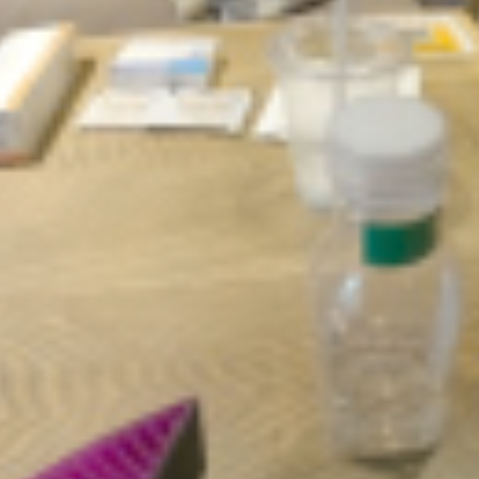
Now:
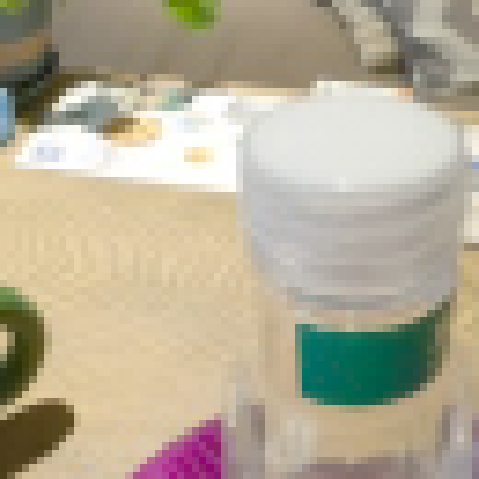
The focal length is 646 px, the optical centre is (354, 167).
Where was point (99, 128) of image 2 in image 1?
out of view
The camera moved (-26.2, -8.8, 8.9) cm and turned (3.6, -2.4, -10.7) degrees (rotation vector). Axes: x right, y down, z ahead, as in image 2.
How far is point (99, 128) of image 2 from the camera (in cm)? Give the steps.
In image 1: out of view, so can't triangulate
Depth: about 48.8 cm
